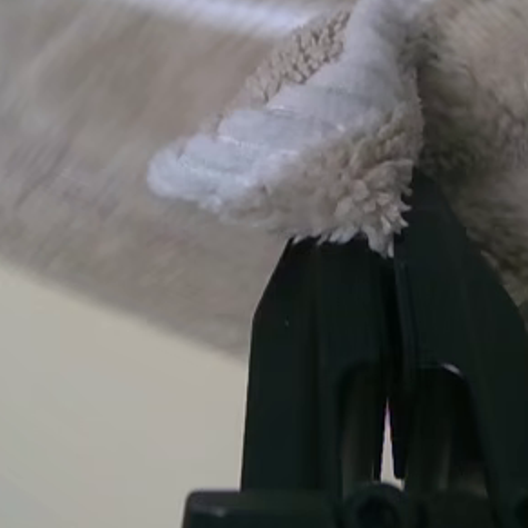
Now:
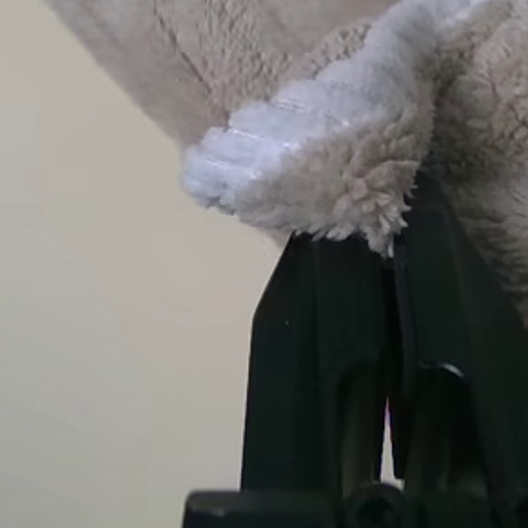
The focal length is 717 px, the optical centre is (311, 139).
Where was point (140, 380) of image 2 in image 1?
out of view
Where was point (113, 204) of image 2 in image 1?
out of view
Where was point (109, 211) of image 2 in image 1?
out of view
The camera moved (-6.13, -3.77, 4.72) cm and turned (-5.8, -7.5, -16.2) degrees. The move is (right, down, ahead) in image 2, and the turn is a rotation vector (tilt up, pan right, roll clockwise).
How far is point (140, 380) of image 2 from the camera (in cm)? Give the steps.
Same point in image 1: out of view, so can't triangulate
Depth ~ 21.7 cm
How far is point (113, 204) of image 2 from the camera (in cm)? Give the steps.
Same point in image 1: out of view, so can't triangulate
Depth ~ 23.0 cm
